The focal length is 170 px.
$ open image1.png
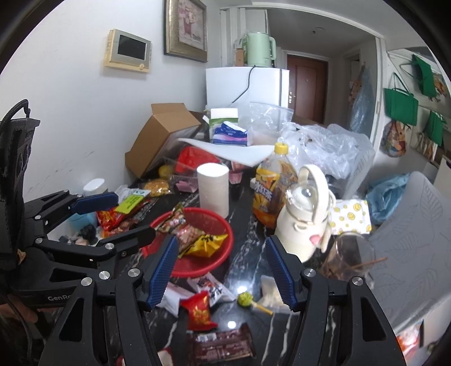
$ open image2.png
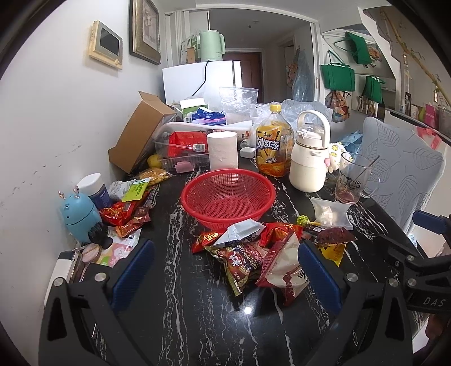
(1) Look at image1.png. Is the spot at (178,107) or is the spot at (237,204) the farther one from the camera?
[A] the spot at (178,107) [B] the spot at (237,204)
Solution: [A] the spot at (178,107)
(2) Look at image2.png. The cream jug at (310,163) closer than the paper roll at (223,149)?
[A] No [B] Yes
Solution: [B] Yes
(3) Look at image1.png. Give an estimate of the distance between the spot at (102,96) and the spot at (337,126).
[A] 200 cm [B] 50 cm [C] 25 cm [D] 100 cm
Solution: [D] 100 cm
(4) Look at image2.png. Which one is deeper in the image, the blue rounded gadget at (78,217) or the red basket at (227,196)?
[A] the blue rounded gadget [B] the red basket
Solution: [B] the red basket
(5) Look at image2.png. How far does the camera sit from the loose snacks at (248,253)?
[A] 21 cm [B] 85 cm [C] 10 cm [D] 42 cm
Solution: [A] 21 cm
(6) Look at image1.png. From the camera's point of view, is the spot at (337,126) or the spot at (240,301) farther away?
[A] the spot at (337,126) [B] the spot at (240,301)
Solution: [A] the spot at (337,126)
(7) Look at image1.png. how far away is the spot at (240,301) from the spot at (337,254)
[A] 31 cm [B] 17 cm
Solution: [B] 17 cm
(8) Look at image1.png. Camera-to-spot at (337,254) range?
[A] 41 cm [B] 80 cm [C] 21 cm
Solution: [C] 21 cm
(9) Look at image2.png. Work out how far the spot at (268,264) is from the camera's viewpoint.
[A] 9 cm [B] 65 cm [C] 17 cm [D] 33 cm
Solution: [C] 17 cm
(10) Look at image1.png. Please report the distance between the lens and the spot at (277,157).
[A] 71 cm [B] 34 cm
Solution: [B] 34 cm
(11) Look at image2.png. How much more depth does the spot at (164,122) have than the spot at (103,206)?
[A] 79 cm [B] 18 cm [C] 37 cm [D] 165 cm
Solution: [B] 18 cm
